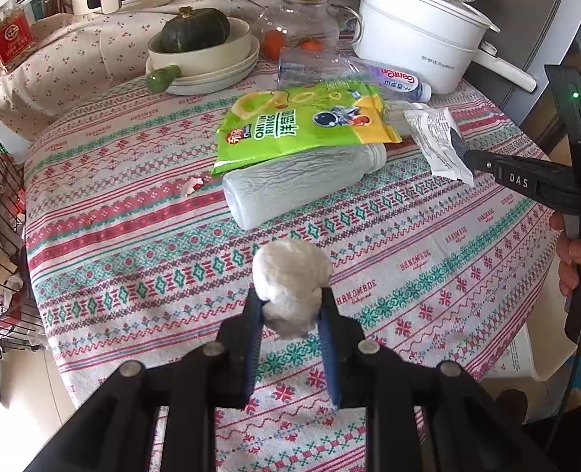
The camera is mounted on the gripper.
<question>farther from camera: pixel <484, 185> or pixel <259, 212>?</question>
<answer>Pixel <484, 185>.</answer>
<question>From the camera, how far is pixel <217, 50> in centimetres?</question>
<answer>Approximately 26.7cm.</answer>
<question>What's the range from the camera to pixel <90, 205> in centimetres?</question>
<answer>Approximately 23.2cm.</answer>
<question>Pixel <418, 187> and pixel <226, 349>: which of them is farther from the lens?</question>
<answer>Pixel <418, 187>.</answer>
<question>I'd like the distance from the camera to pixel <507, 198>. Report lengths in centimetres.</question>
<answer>Approximately 29.9cm.</answer>
